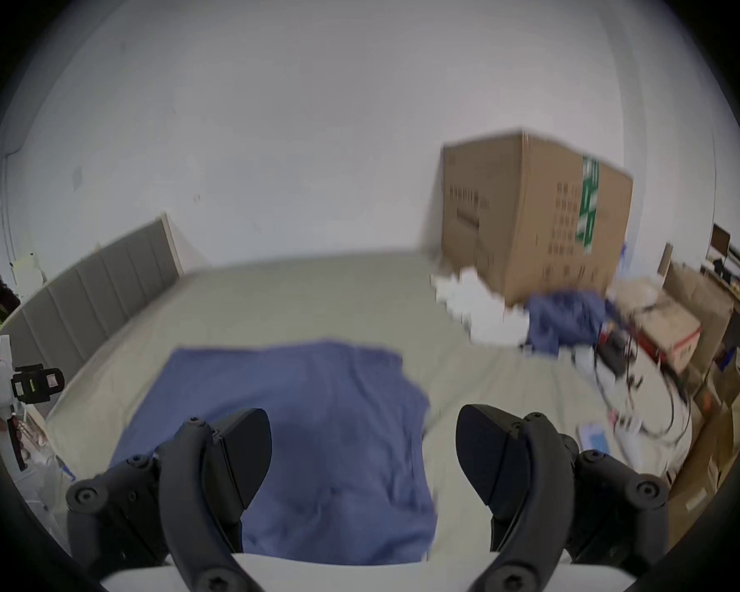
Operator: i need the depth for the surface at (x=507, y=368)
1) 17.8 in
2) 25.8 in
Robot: 1) 17.8 in
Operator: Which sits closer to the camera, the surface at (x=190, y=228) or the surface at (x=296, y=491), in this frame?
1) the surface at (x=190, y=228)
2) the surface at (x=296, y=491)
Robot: 2) the surface at (x=296, y=491)
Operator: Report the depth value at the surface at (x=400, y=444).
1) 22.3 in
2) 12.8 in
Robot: 2) 12.8 in
